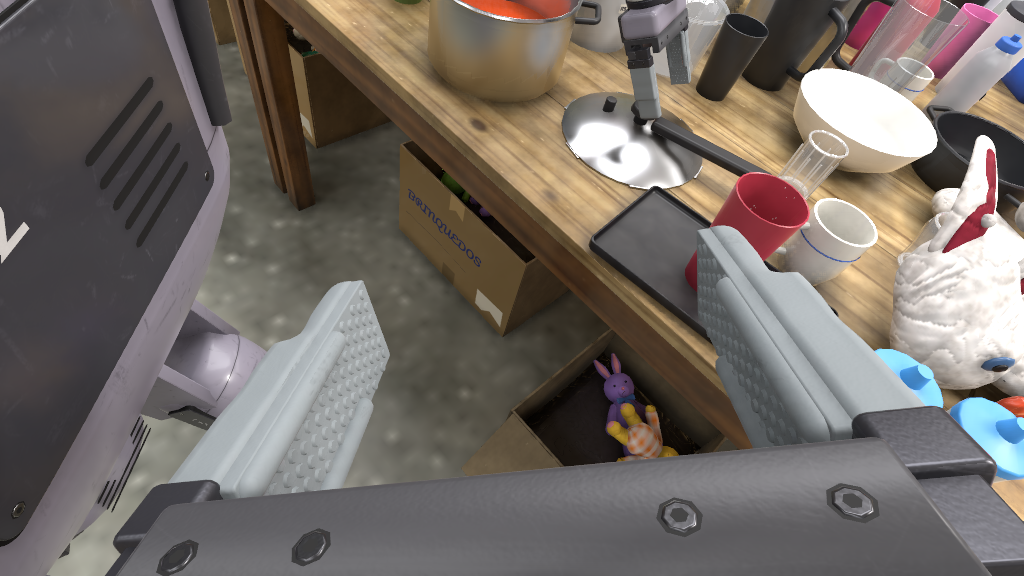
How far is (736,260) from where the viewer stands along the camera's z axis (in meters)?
0.12

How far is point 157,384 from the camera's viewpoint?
0.57 metres

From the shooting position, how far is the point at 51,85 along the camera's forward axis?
0.20 m

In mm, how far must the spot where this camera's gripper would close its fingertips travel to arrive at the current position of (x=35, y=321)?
200

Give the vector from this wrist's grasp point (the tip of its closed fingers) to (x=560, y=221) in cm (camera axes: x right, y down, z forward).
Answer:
(6.1, -9.3, 55.5)

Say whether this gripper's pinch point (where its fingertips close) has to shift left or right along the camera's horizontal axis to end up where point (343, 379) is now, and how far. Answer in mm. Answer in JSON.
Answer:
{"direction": "left", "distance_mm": 48}

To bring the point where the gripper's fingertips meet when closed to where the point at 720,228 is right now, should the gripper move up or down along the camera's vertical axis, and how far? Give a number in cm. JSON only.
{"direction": "up", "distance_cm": 1.8}

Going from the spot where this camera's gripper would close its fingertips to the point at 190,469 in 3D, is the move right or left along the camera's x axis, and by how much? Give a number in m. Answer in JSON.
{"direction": "left", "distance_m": 0.063}

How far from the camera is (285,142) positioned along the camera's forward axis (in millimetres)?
1412

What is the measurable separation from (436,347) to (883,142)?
109.9 cm

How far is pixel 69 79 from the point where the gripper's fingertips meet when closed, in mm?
205

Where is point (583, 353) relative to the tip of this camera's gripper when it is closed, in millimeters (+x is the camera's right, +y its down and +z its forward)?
(165, 153, 1082)

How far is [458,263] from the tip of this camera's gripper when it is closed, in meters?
1.33

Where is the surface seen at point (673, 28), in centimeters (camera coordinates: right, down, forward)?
(21.1, -33.8, 67.7)

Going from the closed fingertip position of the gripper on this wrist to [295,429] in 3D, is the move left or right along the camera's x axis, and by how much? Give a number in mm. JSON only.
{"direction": "left", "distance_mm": 49}

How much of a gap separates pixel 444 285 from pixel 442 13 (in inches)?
35.47

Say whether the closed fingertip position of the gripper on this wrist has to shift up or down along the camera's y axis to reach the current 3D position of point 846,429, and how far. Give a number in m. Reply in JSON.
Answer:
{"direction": "down", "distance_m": 0.018}

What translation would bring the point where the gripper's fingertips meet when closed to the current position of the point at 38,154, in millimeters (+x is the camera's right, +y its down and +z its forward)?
(-183, -53, 41)

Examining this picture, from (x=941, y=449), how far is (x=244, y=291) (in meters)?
1.58

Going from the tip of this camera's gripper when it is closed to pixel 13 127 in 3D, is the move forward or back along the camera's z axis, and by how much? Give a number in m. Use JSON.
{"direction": "forward", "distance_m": 0.029}
